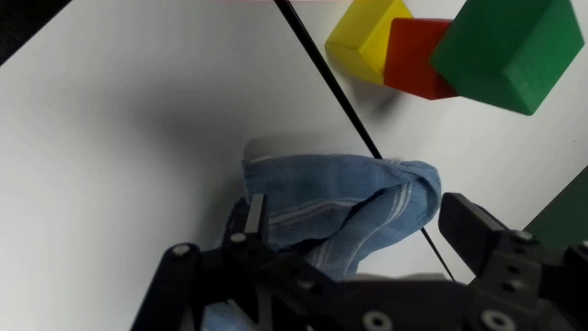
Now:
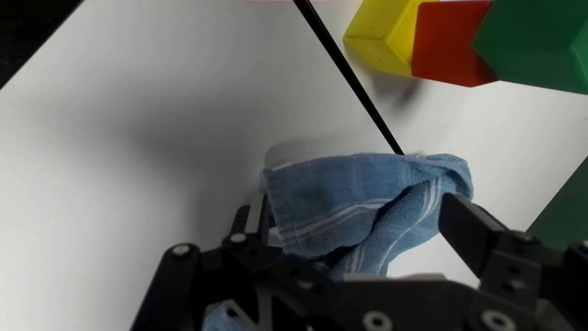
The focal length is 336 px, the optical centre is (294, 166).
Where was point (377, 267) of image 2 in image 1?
[346, 261]
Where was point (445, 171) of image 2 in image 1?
[416, 177]
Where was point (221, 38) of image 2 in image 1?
[209, 37]
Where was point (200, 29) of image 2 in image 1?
[190, 28]
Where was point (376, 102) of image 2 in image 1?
[356, 107]
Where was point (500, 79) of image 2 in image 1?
[459, 95]
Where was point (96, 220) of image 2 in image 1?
[84, 193]
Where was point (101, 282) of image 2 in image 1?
[85, 251]
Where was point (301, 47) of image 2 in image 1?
[284, 50]
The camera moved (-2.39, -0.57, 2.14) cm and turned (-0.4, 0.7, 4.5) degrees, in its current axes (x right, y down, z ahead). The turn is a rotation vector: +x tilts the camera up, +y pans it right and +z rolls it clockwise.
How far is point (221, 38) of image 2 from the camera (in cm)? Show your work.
Match in image 1: (209, 37)
Lens distortion: small
Without the rotation = (209, 37) rotated by (0.4, -0.7, -4.5) degrees = (194, 41)
Shift in x = 194 − 221 = -27 px
Pixels from centre = 194 − 294 = -100 px
Depth = (focal length × move right − pixels from centre × move ahead) / shift = (336 × (-2.39) − (-100) × 2.14) / (-27) = (-803.04 − (-214)) / (-27) = -589.04 / (-27) = 21.8 cm
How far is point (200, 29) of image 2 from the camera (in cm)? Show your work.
Match in image 1: (190, 28)
Lens distortion: small
Without the rotation = (190, 28) rotated by (0.4, -0.7, -4.5) degrees = (174, 34)
Shift in x = 174 − 200 = -26 px
Pixels from centre = 174 − 294 = -120 px
Depth = (focal length × move right − pixels from centre × move ahead) / shift = (336 × (-2.39) − (-120) × 2.14) / (-26) = (-803.04 − (-256.8)) / (-26) = -546.24 / (-26) = 21.0 cm
